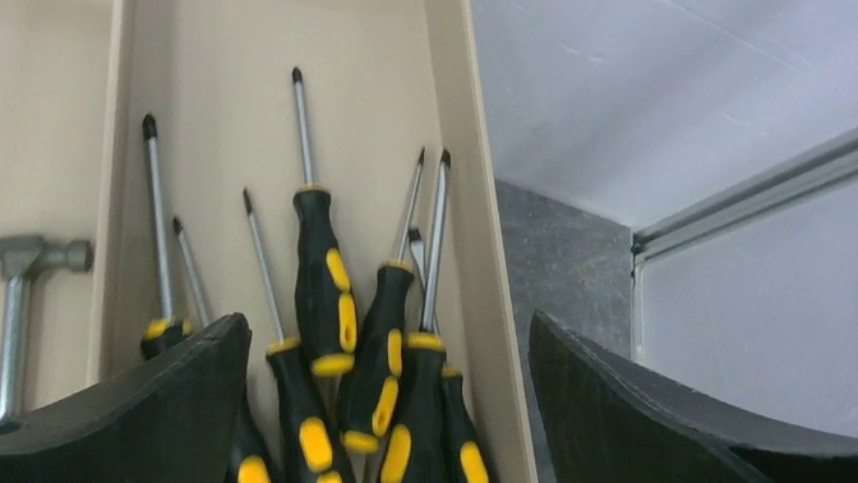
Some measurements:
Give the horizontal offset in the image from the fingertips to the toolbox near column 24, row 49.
20 cm left

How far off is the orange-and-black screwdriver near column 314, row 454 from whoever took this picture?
21 cm

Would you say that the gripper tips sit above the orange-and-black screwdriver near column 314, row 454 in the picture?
yes

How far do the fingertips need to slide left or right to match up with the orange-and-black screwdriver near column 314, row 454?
3 cm left

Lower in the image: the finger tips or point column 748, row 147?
the finger tips

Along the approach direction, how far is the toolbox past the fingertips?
20 cm

